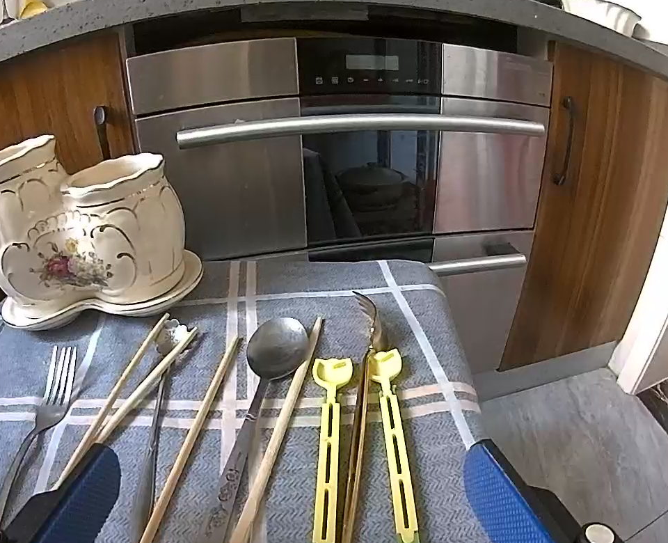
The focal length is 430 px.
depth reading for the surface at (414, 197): 59.7 cm
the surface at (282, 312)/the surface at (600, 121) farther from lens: The surface at (600, 121)
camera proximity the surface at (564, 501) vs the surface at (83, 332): The surface at (83, 332)
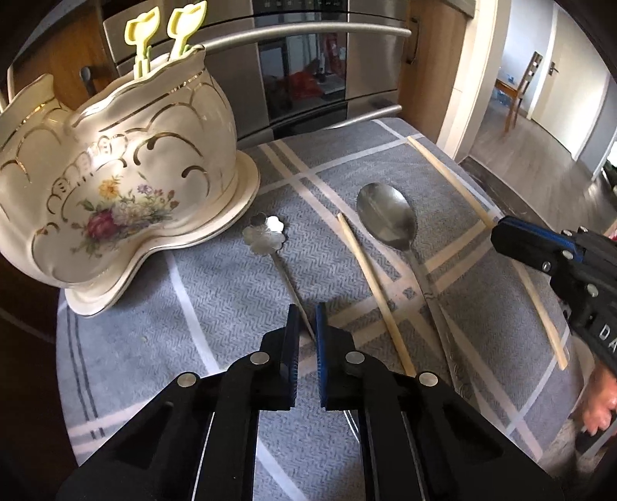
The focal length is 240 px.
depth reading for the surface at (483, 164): 99.0 cm
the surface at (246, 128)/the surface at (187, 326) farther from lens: The surface at (246, 128)
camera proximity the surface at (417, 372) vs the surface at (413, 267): The surface at (417, 372)
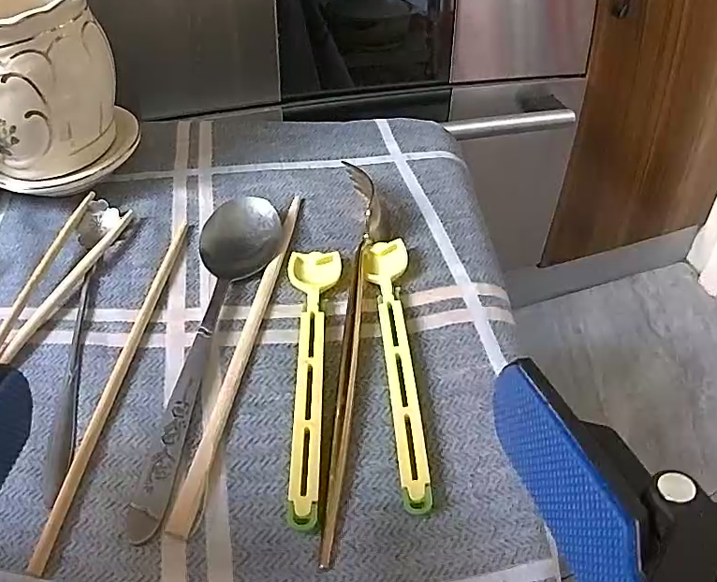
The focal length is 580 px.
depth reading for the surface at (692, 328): 93.0 cm
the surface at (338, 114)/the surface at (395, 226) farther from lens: The surface at (338, 114)
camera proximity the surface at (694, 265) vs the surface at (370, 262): The surface at (370, 262)
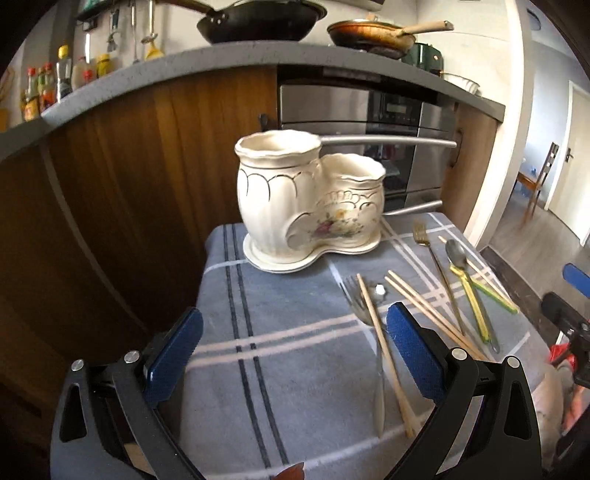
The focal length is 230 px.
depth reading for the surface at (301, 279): 27.0 cm
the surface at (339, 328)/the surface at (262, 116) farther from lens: The surface at (262, 116)
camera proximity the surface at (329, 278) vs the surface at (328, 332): The surface at (328, 332)
